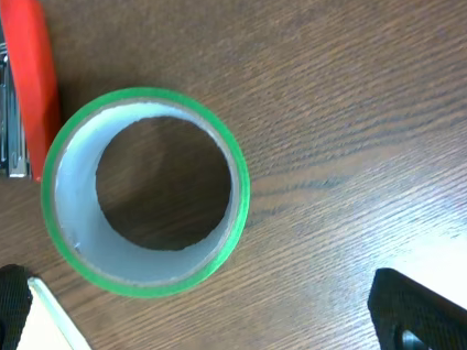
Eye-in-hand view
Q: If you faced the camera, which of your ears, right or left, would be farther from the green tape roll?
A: left
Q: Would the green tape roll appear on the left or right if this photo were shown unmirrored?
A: left
